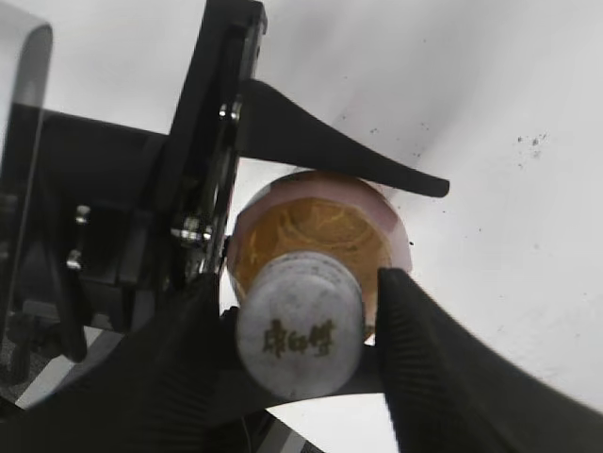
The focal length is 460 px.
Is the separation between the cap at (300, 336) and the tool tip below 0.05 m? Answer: yep
